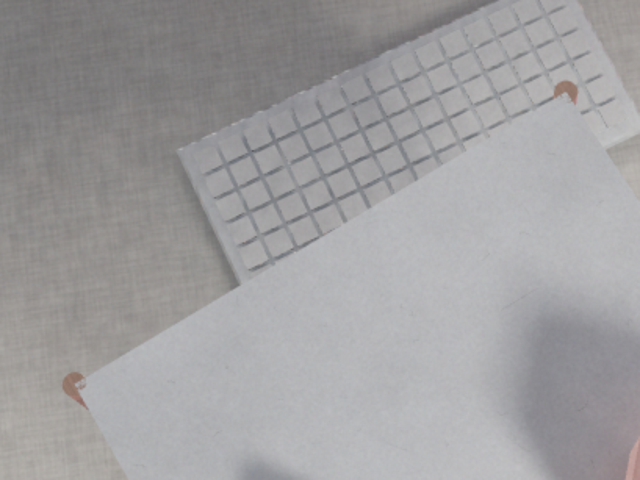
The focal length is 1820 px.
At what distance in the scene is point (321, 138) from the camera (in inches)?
49.86

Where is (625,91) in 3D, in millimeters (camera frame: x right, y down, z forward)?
(212, -103, 1259)

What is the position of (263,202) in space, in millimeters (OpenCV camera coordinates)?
(-39, -26, 1259)

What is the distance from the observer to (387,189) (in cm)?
125.3

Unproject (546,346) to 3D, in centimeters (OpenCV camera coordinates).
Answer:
(8.8, 4.1, 70.4)

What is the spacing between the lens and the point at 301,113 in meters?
1.272

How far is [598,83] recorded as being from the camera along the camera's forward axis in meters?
1.259

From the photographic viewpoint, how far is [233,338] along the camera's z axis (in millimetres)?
716

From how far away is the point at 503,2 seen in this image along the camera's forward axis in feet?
4.209

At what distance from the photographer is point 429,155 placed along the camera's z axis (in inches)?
49.60

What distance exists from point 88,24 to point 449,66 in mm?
263

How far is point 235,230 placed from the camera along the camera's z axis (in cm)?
125.5

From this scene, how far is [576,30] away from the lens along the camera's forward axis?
4.177 ft
